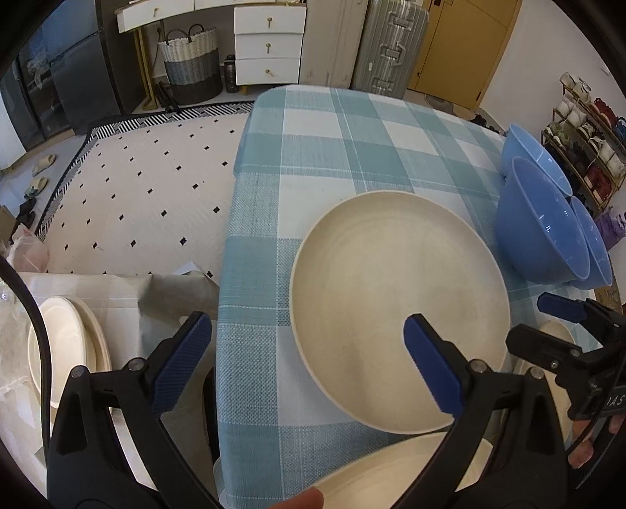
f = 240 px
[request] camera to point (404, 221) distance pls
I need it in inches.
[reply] 10.2
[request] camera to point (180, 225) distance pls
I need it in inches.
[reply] 32.9
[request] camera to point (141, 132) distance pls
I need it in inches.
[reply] 44.4
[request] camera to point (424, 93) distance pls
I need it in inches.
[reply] 73.1
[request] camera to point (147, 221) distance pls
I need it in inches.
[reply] 32.6
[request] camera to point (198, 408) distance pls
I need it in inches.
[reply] 15.4
